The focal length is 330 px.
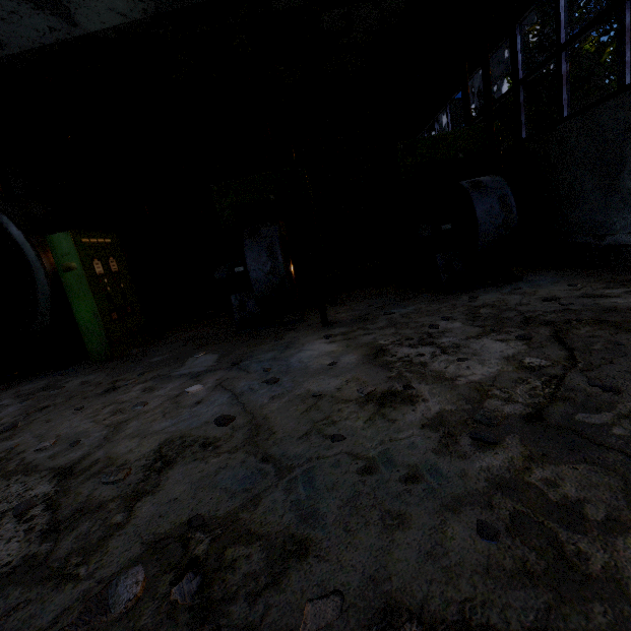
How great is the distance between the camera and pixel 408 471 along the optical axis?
1.90m

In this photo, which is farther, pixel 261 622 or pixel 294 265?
pixel 294 265

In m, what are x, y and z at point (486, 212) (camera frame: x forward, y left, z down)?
(5.42, -2.85, -1.71)

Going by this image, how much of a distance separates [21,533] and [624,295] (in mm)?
6266

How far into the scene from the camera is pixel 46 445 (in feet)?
10.4

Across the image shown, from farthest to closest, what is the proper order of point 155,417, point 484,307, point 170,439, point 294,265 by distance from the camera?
point 294,265 → point 484,307 → point 155,417 → point 170,439

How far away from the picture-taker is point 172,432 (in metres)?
2.96

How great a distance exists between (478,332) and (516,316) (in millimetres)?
702

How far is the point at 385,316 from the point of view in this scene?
5.34 metres

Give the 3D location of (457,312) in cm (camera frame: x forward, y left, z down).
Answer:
(476, -208, -4)

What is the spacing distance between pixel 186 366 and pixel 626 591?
4818 millimetres

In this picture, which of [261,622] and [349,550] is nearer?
[261,622]

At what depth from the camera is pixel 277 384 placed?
3527mm

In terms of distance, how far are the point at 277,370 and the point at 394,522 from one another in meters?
2.52

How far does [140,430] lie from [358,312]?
3964 mm

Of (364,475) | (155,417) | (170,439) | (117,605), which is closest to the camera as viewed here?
(117,605)

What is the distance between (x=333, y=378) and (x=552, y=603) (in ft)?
7.72

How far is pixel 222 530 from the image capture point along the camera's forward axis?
1763mm

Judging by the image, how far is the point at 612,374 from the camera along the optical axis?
2.45m

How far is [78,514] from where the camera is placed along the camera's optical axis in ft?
6.98

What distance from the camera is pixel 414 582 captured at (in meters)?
1.31

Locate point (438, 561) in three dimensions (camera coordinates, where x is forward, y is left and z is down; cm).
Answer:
(138, -52, 104)

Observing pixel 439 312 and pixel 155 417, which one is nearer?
pixel 155 417
